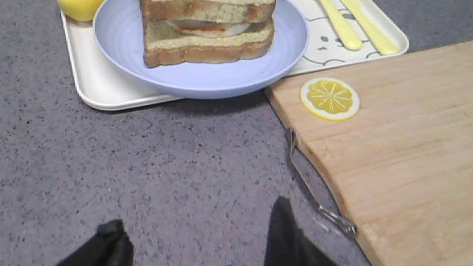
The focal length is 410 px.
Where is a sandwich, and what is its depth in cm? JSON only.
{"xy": [199, 18], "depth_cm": 39.5}
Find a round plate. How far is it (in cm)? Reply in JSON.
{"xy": [118, 28], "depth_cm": 45.3}
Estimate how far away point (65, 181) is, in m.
0.349
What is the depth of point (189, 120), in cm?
40.0
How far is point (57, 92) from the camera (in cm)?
40.7
